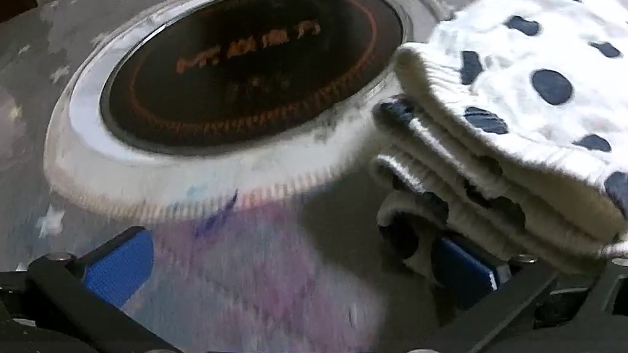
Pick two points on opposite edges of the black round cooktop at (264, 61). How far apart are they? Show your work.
True size ~ 22.8 cm
Edge pixels: (101, 114), (399, 18)
Size in pixels = sqrt((399 - 101)**2 + (114 - 18)**2) = 313 px
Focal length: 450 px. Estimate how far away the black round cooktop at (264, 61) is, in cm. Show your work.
Distance from the camera = focal length * true size / size in pixels = 450 * 22.8 / 313 = 32.8 cm
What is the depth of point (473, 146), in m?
0.139
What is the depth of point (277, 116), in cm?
25.7
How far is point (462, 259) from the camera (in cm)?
11.0
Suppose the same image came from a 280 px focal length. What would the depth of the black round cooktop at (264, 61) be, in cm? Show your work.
Distance from the camera = focal length * true size / size in pixels = 280 * 22.8 / 313 = 20.4 cm
